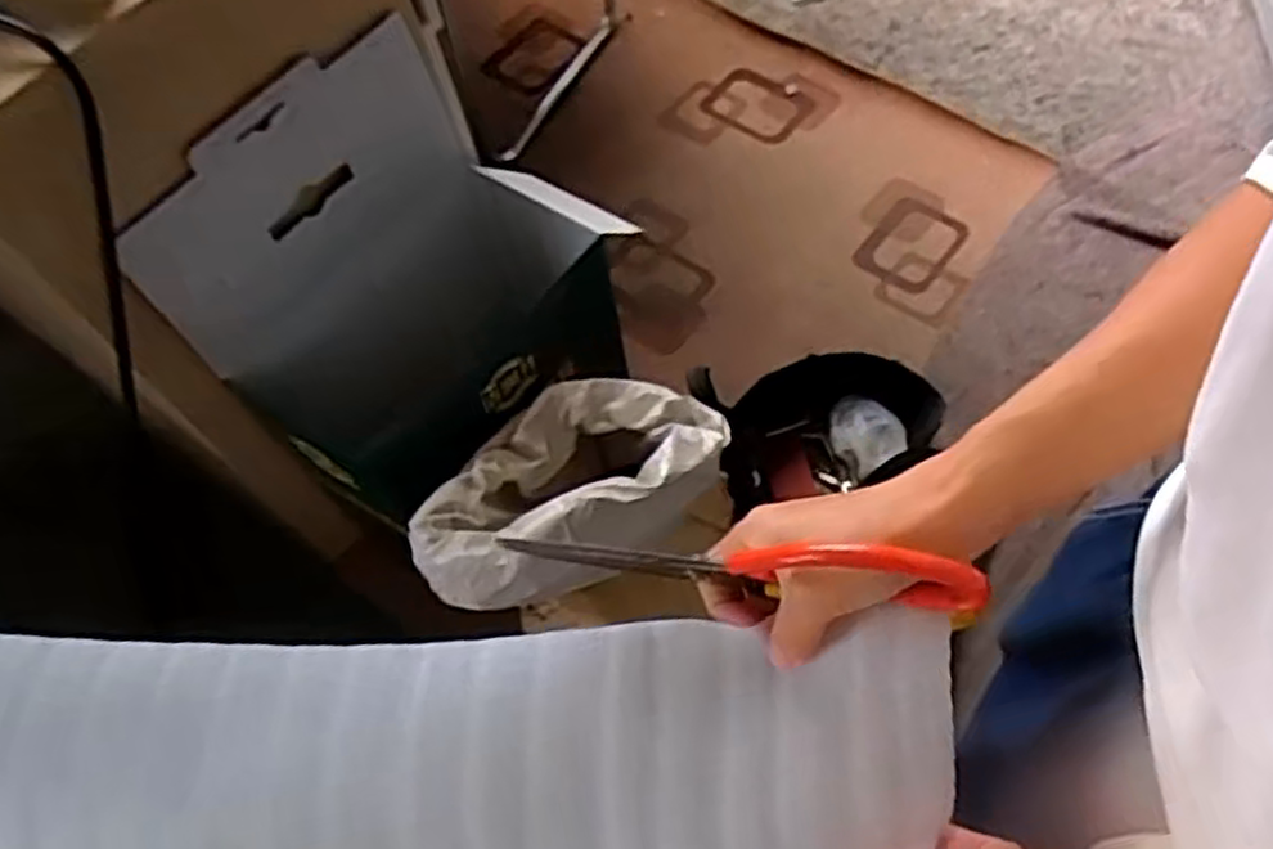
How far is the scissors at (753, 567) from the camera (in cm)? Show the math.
Opposite edges: (500, 539), (983, 610)
True size across the view ≈ 19.4 cm
Size in pixels = √((983 − 500)² + (610 − 539)²) = 488 px
Focal length ≈ 960 px
Distance from the camera = focal length × true size / size in pixels = 960 × 19.4 / 488 = 38.2 cm
